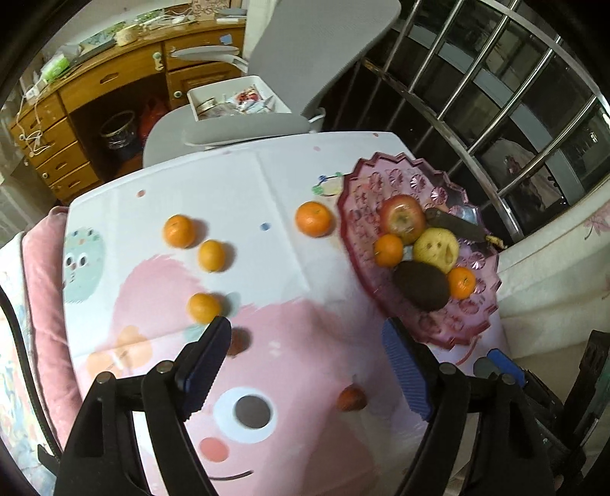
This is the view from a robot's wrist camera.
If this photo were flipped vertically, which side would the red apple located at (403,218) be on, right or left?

right

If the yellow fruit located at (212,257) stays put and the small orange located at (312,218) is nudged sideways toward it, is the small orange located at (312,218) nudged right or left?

left

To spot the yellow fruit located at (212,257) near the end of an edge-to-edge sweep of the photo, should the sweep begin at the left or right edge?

right

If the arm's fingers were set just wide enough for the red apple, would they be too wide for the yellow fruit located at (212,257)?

yes

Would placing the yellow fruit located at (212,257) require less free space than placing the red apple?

yes

